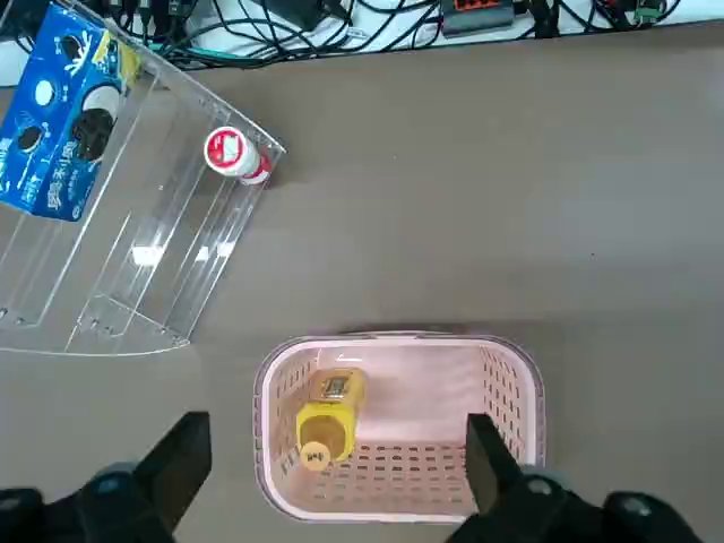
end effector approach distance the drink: 28.3 centimetres
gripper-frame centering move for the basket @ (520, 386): 16.8 centimetres to the right / 10.1 centimetres down
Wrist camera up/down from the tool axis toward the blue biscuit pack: Up
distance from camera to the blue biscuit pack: 37.8 centimetres
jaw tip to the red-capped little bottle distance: 42.6 centimetres
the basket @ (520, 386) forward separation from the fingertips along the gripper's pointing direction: 29.5 centimetres
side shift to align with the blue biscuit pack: 25.8 centimetres to the left
